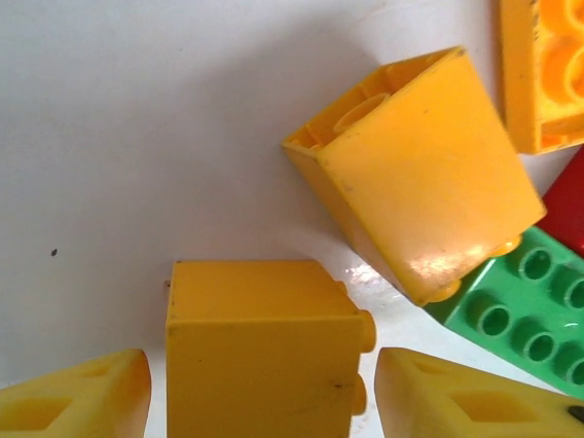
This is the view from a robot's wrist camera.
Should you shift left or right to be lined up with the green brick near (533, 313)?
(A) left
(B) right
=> (B) right
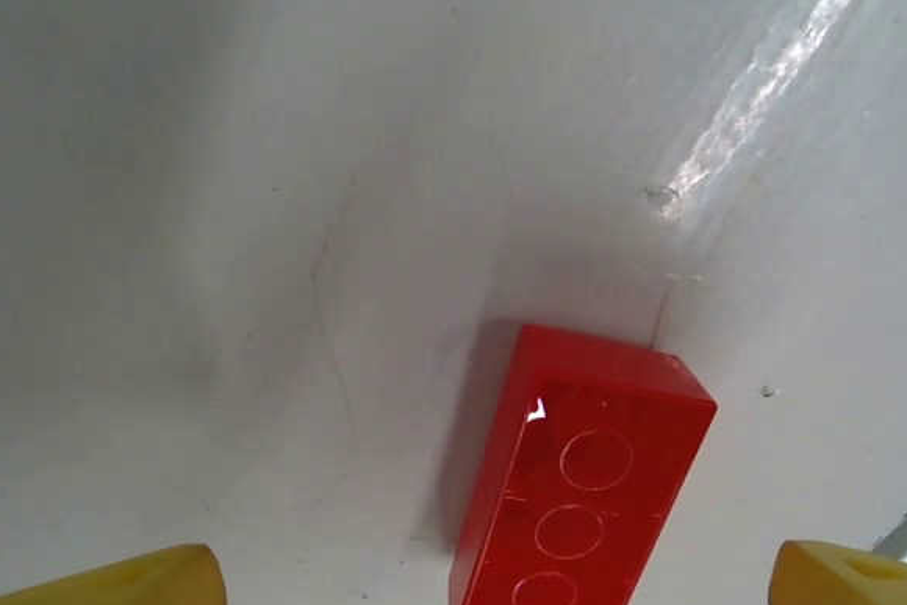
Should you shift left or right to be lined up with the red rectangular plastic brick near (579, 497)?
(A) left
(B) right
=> (B) right
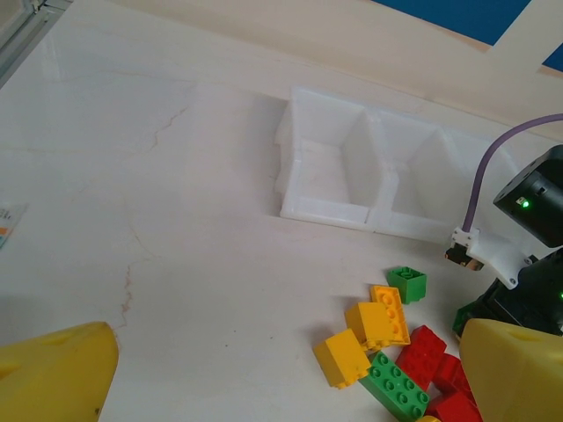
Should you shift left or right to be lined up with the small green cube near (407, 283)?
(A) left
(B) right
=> (B) right
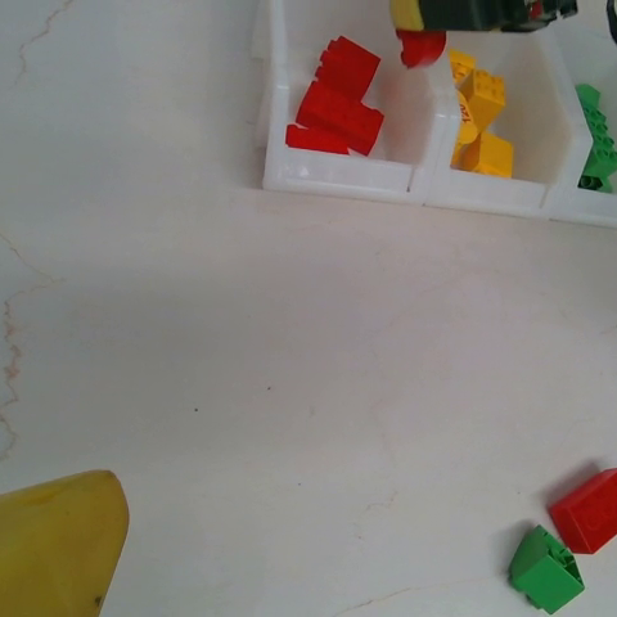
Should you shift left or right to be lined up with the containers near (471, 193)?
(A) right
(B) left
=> (A) right
